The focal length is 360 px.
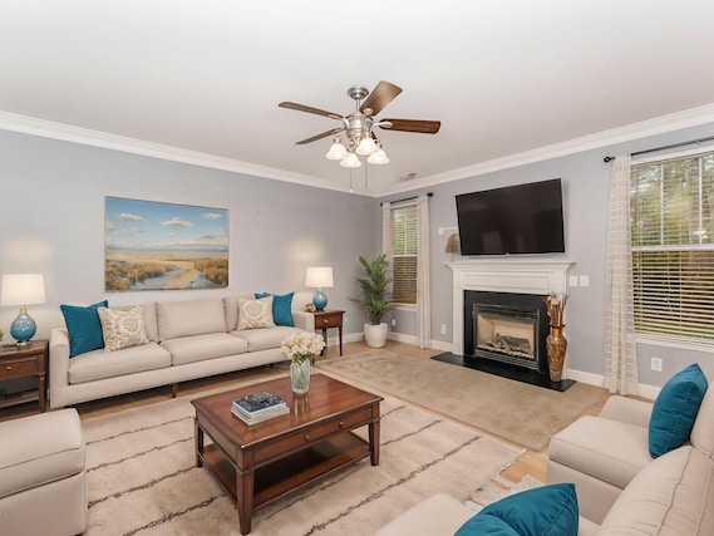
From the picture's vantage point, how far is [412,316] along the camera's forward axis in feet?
19.7

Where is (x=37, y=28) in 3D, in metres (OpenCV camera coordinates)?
(-1.88, -1.41, 2.16)

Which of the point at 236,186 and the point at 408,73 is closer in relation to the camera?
the point at 408,73

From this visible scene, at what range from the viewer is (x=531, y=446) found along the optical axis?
2618 millimetres

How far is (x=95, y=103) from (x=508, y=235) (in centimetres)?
452

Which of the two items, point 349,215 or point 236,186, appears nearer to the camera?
point 236,186

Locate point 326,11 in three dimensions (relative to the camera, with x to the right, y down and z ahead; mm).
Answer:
(-164, -1410, 2009)

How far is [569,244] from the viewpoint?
419cm

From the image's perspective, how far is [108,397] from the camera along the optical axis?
3.51m

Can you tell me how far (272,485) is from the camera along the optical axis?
203 centimetres

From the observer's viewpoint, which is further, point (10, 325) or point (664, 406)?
point (10, 325)

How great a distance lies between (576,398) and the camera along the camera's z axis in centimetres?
355

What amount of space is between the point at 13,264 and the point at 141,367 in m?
1.54

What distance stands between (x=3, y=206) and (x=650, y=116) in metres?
6.07

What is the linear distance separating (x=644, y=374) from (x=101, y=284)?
5689 millimetres

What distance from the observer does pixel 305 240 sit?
5.59 metres

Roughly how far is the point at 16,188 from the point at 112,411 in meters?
2.27

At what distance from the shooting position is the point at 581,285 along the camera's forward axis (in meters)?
4.07

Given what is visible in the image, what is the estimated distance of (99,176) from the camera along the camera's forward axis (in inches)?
153

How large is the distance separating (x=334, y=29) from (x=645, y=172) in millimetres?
3403

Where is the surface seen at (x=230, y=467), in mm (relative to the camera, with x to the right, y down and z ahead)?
(-766, 1208, 2217)

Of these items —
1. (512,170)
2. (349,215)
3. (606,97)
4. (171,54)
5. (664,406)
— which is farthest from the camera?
(349,215)

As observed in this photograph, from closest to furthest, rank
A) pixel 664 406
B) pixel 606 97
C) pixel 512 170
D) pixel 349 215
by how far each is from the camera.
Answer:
pixel 664 406
pixel 606 97
pixel 512 170
pixel 349 215
